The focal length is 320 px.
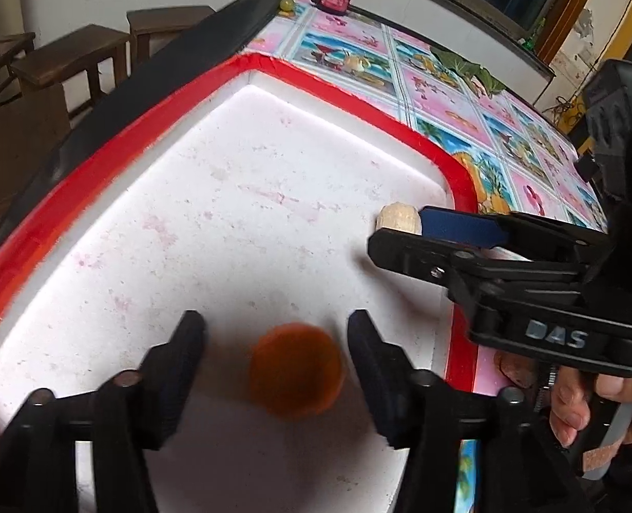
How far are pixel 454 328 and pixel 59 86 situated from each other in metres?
0.913

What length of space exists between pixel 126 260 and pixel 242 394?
0.080 m

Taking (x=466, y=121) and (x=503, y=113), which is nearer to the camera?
(x=466, y=121)

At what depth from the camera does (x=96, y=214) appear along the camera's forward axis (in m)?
0.128

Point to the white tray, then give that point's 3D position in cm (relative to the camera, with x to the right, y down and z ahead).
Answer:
(96, 185), at (-10.4, -3.3, 12.2)

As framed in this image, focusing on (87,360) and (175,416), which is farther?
(87,360)

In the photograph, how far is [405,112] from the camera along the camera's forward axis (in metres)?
0.307

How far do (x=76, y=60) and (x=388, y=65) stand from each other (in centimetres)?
86.4

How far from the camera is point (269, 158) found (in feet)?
0.631

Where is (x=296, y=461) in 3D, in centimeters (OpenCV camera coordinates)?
(-0.5, 8.8, 11.4)

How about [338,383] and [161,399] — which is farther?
[338,383]

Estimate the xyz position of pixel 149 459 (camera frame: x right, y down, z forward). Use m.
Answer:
(-0.061, 0.082, 0.092)

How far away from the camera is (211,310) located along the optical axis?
133 mm

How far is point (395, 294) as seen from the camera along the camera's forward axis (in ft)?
0.574

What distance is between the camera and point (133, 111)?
0.185 m

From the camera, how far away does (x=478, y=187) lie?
0.284m

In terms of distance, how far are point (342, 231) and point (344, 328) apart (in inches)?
2.29

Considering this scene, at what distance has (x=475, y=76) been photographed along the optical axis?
1.706 ft
